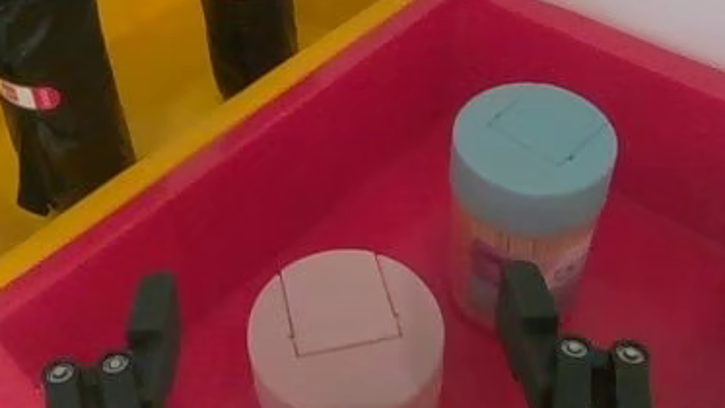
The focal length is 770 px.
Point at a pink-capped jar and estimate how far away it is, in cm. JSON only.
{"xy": [343, 354], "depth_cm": 18.1}
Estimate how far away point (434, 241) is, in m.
0.31
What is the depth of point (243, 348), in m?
0.28
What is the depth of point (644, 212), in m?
0.30
